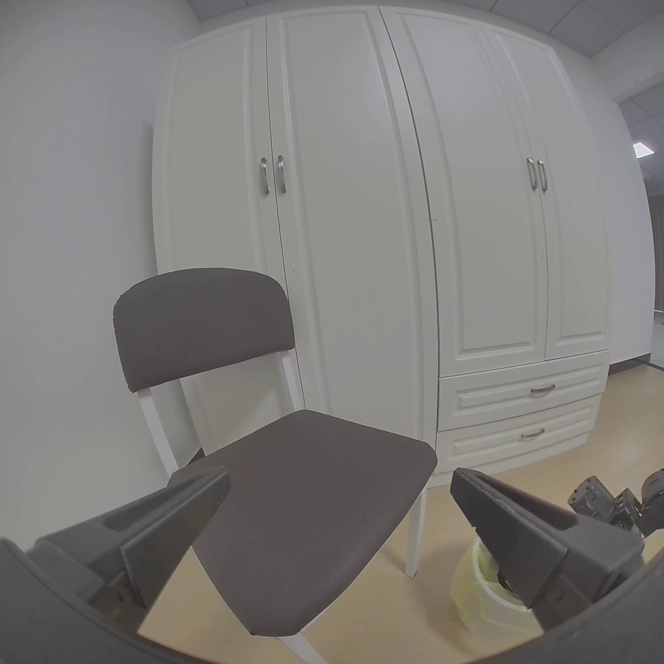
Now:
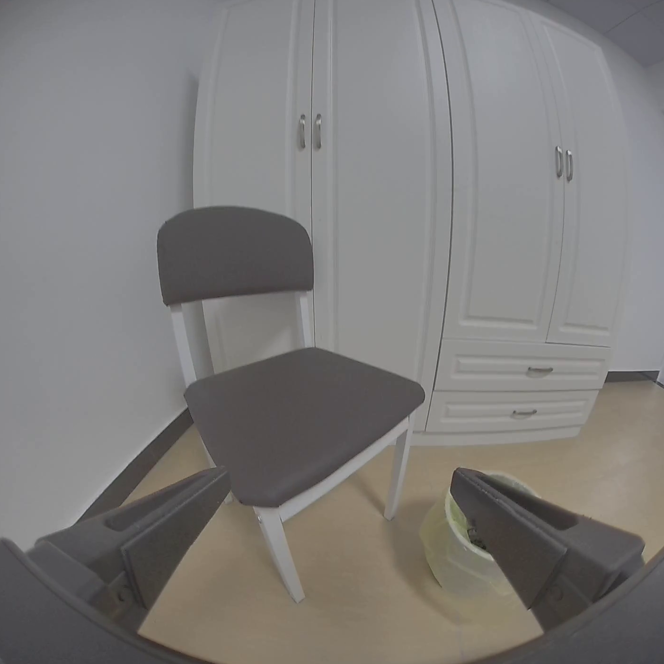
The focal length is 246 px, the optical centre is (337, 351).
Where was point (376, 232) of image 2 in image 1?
[356, 276]
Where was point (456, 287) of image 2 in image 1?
[447, 322]
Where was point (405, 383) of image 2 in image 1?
[412, 445]
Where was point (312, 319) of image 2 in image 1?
[298, 379]
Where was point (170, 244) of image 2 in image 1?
[127, 322]
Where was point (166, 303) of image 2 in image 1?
[133, 389]
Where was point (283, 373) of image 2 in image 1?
[274, 452]
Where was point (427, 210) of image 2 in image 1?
[406, 246]
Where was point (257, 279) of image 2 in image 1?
[231, 348]
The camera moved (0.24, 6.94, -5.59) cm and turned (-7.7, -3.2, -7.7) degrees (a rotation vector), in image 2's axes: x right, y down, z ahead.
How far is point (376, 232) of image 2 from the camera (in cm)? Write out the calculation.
Same point in image 1: (356, 276)
Lens distortion: too large to triangulate
Depth ≈ 64.5 cm
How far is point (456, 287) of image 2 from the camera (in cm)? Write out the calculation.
Same point in image 1: (447, 322)
Lens distortion: too large to triangulate
Depth ≈ 67.5 cm
